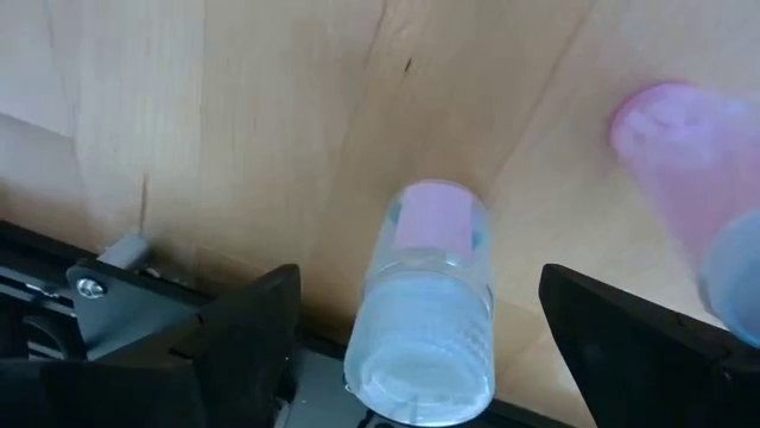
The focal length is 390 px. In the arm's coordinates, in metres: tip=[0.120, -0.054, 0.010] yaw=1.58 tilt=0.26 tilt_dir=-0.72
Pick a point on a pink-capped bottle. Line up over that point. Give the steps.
Pink-capped bottle: at (423, 302)
Spot straight below the gripper: (418, 284)
Offset right in the image: about 0.003 m
Offset up in the image: about 0.017 m (measured parallel to the ground, though from here the point appears below the landing spot)
Image right, in the arm's axes = (cos(yaw), sin(yaw)) = (cos(1.58), sin(1.58)) = (-0.009, 1.000)
Image up, in the arm's axes = (-sin(yaw), cos(yaw)) = (-1.000, -0.009)
Move = offset right * image right + offset up * image up = 0.003 * (-0.009, 1.000) + 0.017 * (-1.000, -0.009) = (-0.017, 0.003) m
Target = tip + move = (0.120, -0.054) + (-0.017, 0.003) = (0.103, -0.051) m
Length of the move = sqrt((-0.017)^2 + 0.003^2) = 0.017 m
Lined up to begin with (within 0.02 m)? 0.017 < 0.02, so yes
